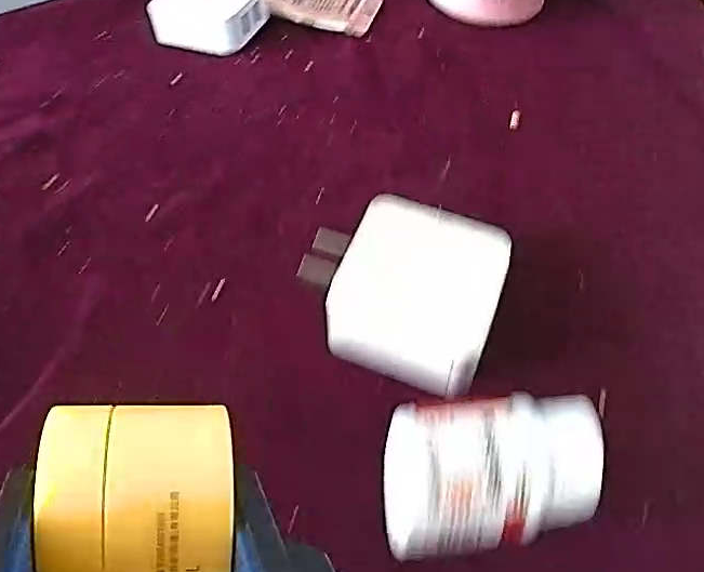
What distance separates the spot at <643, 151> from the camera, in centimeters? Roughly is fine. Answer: 26
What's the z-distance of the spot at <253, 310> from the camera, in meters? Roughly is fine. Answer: 0.22
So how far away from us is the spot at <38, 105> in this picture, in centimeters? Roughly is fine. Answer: 29
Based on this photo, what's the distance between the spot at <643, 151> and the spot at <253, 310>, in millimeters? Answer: 179
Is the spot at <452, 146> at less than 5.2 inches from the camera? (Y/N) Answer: N
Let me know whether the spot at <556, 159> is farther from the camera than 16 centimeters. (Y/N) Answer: Y
